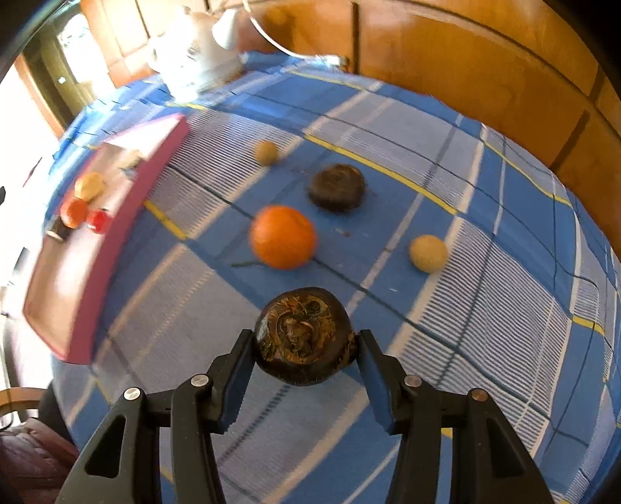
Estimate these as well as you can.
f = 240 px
The yellow fruit at (x=427, y=251) is how far from the camera? Use cm. Answer in JSON.
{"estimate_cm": 14.4}
need width of the dark round fruit at (x=305, y=338)
Use cm. Answer in JSON.
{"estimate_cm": 4.7}
